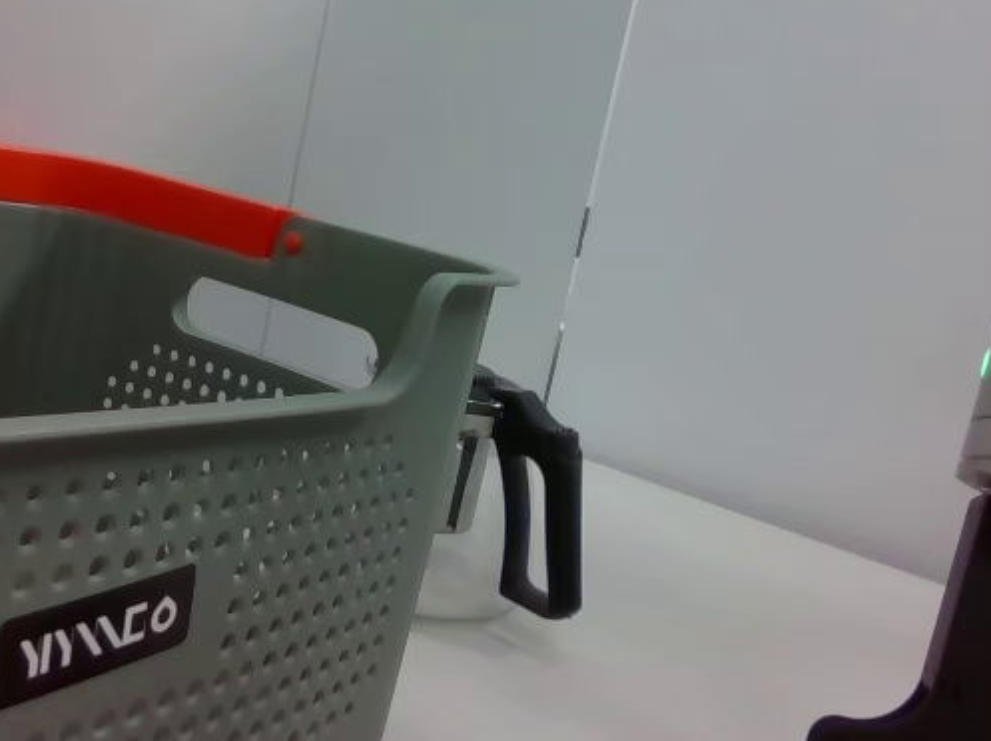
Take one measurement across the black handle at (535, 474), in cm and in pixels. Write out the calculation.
True size ~ 10.8 cm
Opposite edges: (526, 392), (552, 617)
Size in the image = sqrt((552 - 526)**2 + (617 - 392)**2) = 226 px
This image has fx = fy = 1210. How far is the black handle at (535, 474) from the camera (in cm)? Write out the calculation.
Depth = focal length * true size / size in the image = 1210 * 10.8 / 226 = 57.8 cm
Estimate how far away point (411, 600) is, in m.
0.415
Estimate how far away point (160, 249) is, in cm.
53.6
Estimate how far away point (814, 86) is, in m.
0.912
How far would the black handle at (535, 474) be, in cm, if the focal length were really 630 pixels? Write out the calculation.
Depth = focal length * true size / size in the image = 630 * 10.8 / 226 = 30.1 cm
